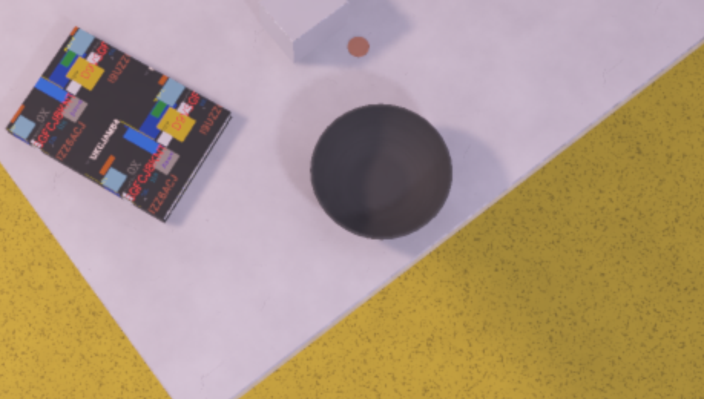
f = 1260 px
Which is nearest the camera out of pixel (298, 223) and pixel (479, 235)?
Pixel (298, 223), by the look of it.
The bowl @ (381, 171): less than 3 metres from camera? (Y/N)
Y
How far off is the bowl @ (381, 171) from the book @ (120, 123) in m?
About 0.30 metres.
